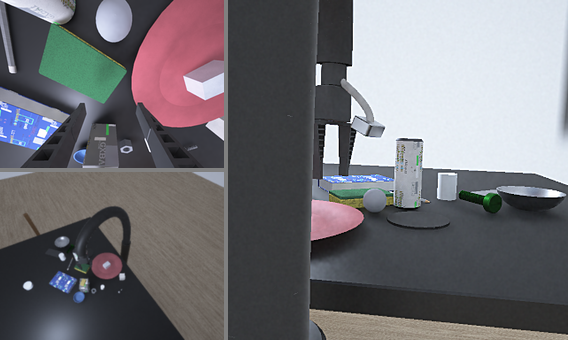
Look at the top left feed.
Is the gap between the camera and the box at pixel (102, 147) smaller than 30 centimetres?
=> yes
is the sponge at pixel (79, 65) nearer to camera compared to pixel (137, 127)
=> yes
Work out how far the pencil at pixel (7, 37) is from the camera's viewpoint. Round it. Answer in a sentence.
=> In this image, the depth of the pencil at pixel (7, 37) is roughly 0.11 metres.
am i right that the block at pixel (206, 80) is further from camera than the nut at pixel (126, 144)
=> no
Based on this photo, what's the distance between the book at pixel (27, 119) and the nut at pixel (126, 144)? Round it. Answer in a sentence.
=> The estimated distance from the nut at pixel (126, 144) to the book at pixel (27, 119) is 0.23 metres.
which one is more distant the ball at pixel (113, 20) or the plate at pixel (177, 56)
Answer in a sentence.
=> Of the ball at pixel (113, 20) and the plate at pixel (177, 56), the more distant from the viewpoint is the plate.
